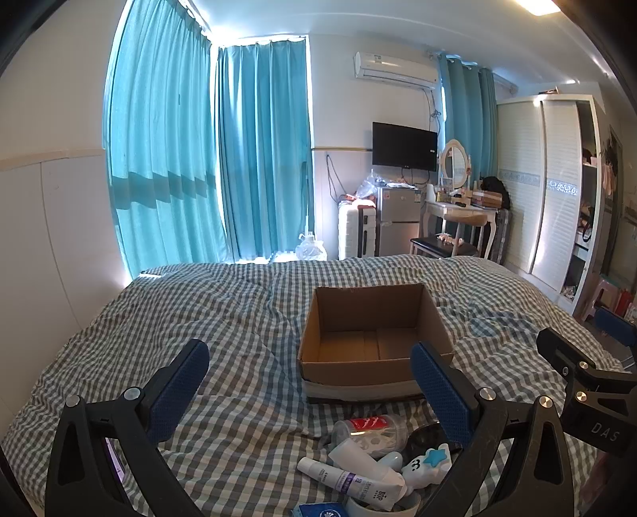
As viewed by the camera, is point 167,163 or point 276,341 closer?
point 276,341

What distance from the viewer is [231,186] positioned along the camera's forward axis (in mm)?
1598

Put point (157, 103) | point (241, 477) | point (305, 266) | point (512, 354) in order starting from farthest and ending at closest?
point (157, 103) > point (305, 266) > point (512, 354) > point (241, 477)

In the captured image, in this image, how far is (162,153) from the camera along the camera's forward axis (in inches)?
53.48

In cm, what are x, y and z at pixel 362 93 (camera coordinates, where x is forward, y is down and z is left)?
(143.5, -132.5, -39.4)

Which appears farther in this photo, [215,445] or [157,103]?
[157,103]

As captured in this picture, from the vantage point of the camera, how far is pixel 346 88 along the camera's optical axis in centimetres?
140.8

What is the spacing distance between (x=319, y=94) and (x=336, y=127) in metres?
0.291

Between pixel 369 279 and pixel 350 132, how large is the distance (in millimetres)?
1388

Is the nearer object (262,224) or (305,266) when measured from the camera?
(305,266)

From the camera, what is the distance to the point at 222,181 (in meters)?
1.572

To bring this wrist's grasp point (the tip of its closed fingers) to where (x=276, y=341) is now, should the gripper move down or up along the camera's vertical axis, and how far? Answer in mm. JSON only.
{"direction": "down", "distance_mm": 83}

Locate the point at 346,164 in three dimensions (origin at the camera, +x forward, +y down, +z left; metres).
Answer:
(1.607, -0.768, -0.270)

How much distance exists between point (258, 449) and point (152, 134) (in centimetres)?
189.5

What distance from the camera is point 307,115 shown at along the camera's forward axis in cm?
145.2

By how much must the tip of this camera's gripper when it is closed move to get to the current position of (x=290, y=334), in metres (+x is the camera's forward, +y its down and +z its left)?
(0.290, 0.073, 0.033)

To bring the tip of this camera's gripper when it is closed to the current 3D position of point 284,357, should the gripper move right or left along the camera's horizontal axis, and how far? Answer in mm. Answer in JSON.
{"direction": "left", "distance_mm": 39}

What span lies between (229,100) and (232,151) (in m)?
0.391

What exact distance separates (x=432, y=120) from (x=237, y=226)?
1805 mm

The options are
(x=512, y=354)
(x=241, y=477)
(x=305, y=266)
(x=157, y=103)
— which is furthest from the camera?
(x=157, y=103)

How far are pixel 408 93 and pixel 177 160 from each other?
183.2cm

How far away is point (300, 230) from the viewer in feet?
5.788

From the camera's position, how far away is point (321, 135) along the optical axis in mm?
1525

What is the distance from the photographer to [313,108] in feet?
4.741

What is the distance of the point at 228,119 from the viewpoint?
139.2cm

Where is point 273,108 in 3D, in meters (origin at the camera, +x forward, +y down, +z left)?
(1.411, -1.134, 0.242)

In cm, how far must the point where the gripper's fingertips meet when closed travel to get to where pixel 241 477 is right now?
18.8
